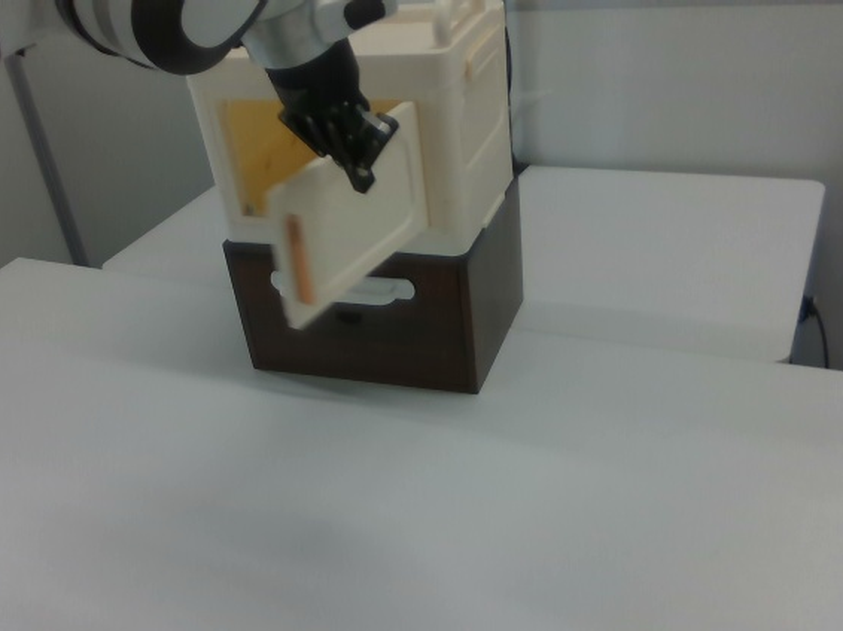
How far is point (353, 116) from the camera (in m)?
0.782
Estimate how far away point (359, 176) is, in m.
0.868
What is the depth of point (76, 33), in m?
0.674
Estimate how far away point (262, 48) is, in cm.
71.1
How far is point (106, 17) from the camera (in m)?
0.620
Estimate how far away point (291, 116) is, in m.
0.846
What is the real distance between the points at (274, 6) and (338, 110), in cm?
12.7
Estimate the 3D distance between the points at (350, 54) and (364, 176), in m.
0.134
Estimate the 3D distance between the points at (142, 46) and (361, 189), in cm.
30.7
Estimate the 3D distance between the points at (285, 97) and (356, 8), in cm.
10.2
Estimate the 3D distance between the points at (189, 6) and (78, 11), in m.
0.097
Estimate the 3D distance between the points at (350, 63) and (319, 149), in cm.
11.6
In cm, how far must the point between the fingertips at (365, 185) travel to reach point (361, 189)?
1.3
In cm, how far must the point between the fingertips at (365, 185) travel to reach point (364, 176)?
2.7
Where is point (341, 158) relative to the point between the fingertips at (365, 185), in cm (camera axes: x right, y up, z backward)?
-2.2, 1.8, 4.0
